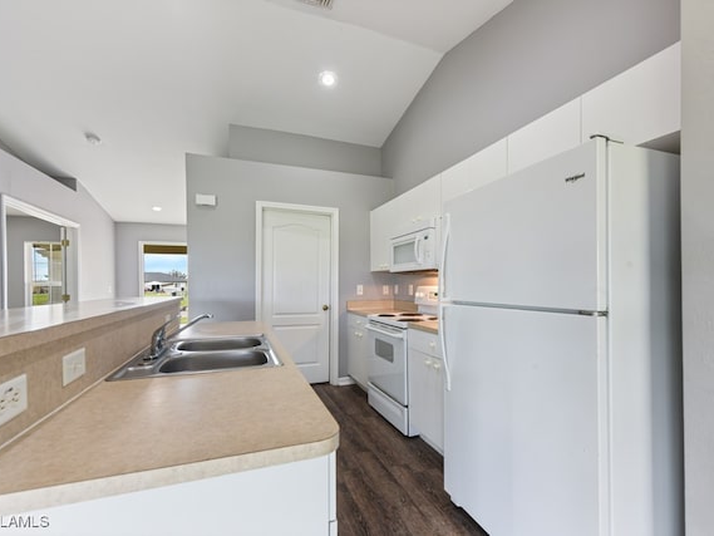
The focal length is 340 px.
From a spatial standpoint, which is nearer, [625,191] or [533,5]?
[625,191]

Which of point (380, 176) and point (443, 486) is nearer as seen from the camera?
point (443, 486)

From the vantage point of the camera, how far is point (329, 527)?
75 cm

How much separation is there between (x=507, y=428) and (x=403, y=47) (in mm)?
3180

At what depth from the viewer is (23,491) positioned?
553 millimetres

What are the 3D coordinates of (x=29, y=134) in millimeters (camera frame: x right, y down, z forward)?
(-3804, -1546, 4026)

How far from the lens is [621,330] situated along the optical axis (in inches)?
43.1

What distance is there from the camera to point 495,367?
1.48 meters

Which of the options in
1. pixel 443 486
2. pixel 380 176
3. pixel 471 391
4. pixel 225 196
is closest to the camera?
pixel 471 391

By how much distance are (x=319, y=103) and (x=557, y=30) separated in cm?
229

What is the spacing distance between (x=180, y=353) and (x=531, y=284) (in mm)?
1523

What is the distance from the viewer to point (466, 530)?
1.64 m

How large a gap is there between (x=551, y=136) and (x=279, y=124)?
9.79 feet

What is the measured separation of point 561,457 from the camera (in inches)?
46.9

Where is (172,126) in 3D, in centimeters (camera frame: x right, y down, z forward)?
(-209, -160, 389)

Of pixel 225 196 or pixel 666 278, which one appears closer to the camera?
pixel 666 278

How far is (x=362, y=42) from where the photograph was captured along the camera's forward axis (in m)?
3.00

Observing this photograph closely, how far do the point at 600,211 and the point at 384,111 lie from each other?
324cm

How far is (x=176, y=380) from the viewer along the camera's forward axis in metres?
1.11

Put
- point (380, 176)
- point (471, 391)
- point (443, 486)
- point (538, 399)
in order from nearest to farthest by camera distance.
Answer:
point (538, 399), point (471, 391), point (443, 486), point (380, 176)

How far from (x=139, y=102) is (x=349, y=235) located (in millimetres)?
2528

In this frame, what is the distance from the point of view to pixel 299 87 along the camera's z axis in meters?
3.42

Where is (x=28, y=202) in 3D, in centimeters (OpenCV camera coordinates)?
(-378, -75, 399)
